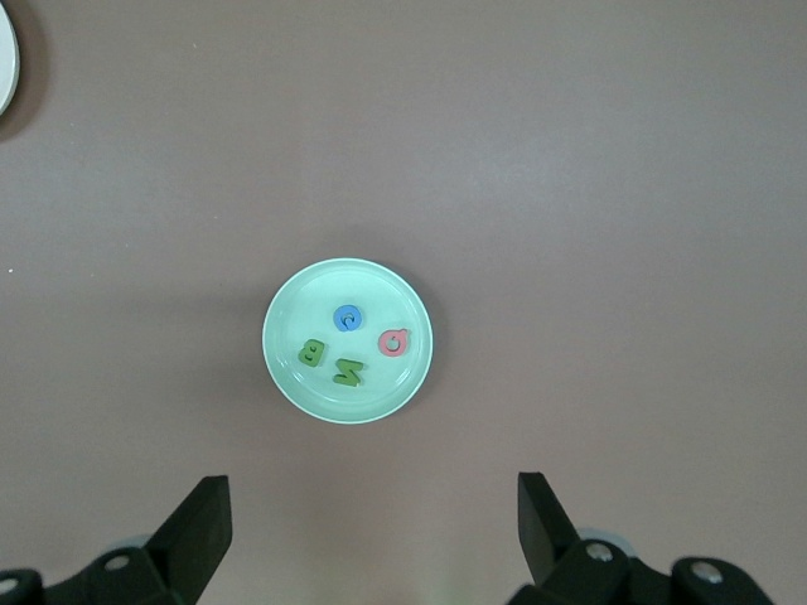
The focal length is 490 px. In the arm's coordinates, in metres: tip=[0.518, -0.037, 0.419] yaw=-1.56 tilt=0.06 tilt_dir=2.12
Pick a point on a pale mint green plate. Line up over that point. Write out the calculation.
Pale mint green plate: at (286, 376)
Going straight down, the gripper lands at: (411, 304)
Offset right in the picture ≈ -0.150 m
Offset up in the picture ≈ -0.087 m
Picture right, in the arm's axes = (cos(yaw), sin(yaw)) = (cos(-1.56), sin(-1.56)) = (0.011, -1.000)
Picture up, in the arm's axes = (-sin(yaw), cos(yaw)) = (1.000, 0.011)
Move = offset right × picture right + offset up × picture up = -0.150 × (0.011, -1.000) + (-0.087) × (1.000, 0.011) = (-0.089, 0.149) m
Target = tip + move = (0.518, -0.037) + (-0.089, 0.149) = (0.429, 0.112) m
Length of the move = √((-0.089)² + 0.149²) = 0.174 m
Lined up to begin with (within 0.02 m)? 0.174 ≥ 0.02, so no
